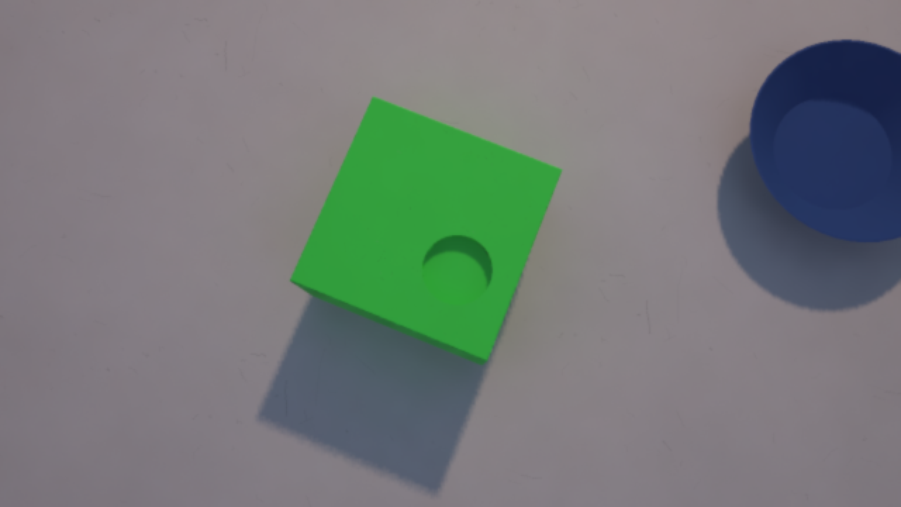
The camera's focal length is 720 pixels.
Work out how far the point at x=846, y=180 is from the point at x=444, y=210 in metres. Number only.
0.193
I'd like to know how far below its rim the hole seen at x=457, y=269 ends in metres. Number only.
0.005
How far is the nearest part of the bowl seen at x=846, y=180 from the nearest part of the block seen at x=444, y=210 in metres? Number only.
0.088
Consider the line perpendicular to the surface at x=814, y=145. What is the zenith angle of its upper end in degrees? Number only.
0
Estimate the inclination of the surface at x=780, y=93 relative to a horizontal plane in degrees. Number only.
47
